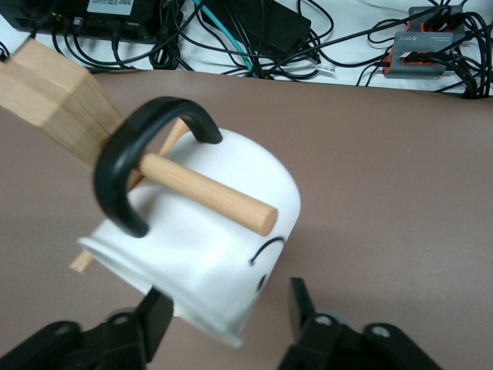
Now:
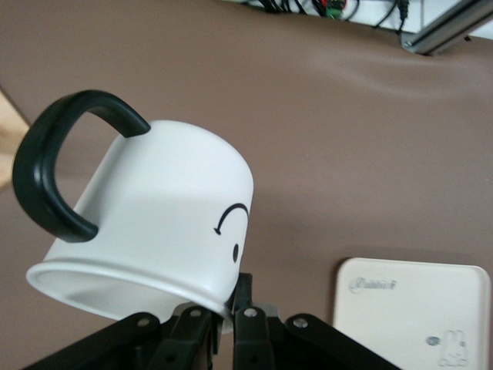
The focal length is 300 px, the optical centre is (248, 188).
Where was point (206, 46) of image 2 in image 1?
[412, 135]
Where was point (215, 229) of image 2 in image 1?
moved
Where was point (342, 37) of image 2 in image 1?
out of view
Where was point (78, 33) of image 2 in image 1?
[293, 129]
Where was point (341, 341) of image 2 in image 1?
on the gripper
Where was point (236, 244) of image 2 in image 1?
moved
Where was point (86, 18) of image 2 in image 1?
[299, 116]
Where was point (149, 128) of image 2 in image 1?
moved
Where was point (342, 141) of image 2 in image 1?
out of view
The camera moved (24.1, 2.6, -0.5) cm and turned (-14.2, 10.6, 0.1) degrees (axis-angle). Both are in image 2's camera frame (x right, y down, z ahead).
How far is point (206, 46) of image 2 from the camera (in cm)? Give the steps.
Same point in image 1: (412, 135)
Lens distortion: small
With the camera's turn undone = (412, 135) rotated by (14.2, -10.6, -0.1) degrees = (355, 61)
Disparity in x = 355 - 206 = 149 px
Pixels from centre = 355 - 248 = 107 px
Depth = (focal length · move right - pixels from centre · move ahead) / disparity = (300 · 24.1 - 107 · (-0.5)) / 149 = (7230 - (-53.5)) / 149 = 7283.5 / 149 = 48.9 cm
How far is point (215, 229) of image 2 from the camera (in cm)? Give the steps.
Same point in image 1: it moved, so can't triangulate
Depth ≈ 13.6 cm
